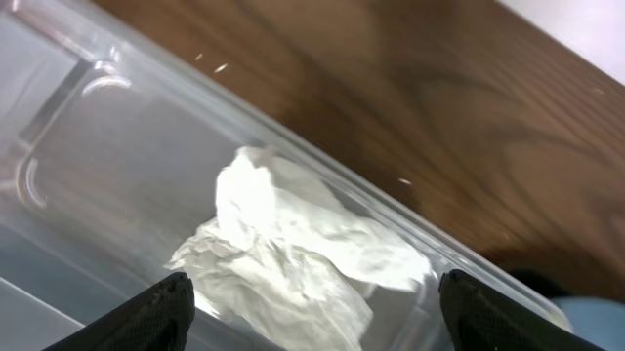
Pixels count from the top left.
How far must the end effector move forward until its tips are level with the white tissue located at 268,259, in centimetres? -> 9.6 cm
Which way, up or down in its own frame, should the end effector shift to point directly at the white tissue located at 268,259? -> Down
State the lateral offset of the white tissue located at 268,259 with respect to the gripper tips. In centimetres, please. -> Left 3.1 cm
